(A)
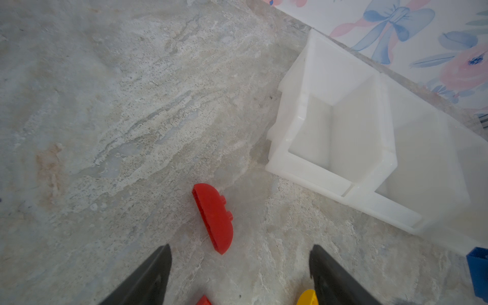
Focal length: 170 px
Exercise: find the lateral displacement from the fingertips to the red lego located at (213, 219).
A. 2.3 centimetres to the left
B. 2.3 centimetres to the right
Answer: A.
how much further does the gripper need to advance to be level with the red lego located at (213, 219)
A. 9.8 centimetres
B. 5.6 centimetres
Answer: B.
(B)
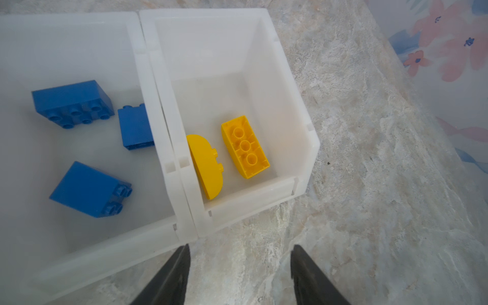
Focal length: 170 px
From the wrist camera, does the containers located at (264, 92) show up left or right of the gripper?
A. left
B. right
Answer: B.
